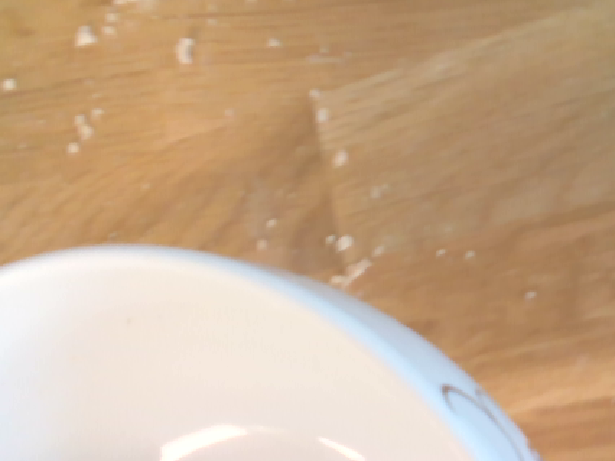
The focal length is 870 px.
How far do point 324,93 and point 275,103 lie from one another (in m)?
0.016

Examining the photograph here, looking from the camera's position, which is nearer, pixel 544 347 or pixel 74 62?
pixel 544 347

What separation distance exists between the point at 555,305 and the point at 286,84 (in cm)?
10.1

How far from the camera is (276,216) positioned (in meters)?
0.258

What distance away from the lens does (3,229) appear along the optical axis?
296 mm

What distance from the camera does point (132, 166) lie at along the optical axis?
0.279 m

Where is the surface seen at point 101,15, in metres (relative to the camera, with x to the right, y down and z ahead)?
(-0.065, -0.068, 0.287)

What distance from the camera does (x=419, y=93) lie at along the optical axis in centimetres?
24.4

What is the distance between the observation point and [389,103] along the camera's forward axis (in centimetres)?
24.7

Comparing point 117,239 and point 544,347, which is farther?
point 117,239

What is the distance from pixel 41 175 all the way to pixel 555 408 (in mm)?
177

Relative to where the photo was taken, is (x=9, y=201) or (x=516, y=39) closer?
(x=516, y=39)

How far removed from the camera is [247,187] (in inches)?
10.33

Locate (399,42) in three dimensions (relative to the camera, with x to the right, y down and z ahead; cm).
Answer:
(2.6, -5.3, 24.7)

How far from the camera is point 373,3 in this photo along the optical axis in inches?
9.89

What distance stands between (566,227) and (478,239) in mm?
23

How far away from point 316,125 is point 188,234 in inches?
2.06

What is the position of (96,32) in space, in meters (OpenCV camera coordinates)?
(-0.067, -0.063, 0.287)

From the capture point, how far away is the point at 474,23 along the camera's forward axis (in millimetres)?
239

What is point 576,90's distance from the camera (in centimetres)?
22.7

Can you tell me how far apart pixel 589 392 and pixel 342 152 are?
94 mm
